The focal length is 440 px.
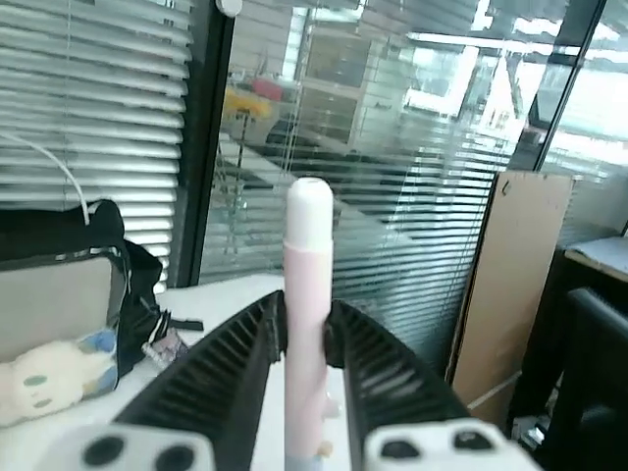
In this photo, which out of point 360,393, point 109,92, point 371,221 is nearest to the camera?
point 360,393

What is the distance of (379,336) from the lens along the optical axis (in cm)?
11.7

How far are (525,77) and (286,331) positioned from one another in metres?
1.285

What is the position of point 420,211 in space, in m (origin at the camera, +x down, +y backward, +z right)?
(-0.064, -1.144, 0.247)

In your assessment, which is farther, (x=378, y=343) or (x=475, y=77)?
(x=475, y=77)

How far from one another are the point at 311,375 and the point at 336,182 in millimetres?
817

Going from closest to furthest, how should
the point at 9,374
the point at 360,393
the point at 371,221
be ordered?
the point at 360,393 → the point at 9,374 → the point at 371,221

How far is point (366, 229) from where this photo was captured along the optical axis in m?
1.054

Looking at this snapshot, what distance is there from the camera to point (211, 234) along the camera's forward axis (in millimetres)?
792

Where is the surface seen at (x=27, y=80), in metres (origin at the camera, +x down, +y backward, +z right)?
(-0.188, -0.535, -0.359)

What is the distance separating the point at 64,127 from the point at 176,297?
11.61 inches

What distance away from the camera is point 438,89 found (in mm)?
1024

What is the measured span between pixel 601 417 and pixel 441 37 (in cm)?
77.8

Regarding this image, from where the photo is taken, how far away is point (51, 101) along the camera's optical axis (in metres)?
0.558

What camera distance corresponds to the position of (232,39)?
0.676 m

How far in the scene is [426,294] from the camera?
1.289 meters

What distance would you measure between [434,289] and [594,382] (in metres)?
0.739

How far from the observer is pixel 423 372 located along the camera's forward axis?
0.333 ft

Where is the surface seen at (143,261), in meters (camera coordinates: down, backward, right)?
(0.030, -0.522, -0.213)

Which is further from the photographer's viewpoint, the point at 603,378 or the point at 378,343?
the point at 603,378

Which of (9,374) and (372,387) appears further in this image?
(9,374)

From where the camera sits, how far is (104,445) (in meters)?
0.073

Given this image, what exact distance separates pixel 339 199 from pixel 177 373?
874mm
